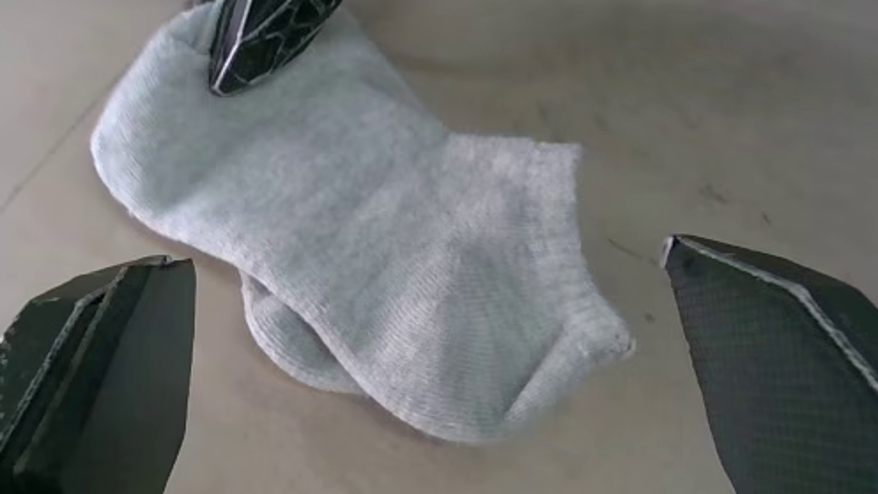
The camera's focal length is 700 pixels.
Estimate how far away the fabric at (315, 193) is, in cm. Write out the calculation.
Actual size: about 16.9 cm
Endpoints: (121, 83), (609, 361)
Size in pixels = sqrt((609 - 121)^2 + (361 - 83)^2) = 562 px
Depth = focal length * actual size / size in pixels = 700 * 16.9 / 562 = 21.0 cm
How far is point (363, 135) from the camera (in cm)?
22.0
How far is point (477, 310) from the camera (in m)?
0.178
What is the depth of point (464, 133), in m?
0.224
